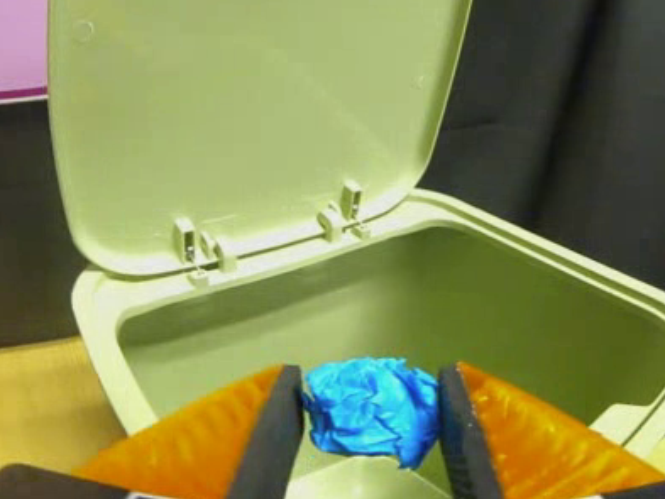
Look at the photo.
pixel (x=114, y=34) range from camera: 15.9 cm
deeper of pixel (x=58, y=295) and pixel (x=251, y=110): pixel (x=58, y=295)
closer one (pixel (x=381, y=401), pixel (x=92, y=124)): pixel (x=381, y=401)
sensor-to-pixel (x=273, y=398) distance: 13.2 cm
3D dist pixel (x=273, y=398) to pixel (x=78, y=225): 11.7 cm
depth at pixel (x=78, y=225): 19.6 cm
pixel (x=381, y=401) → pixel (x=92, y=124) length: 14.0 cm
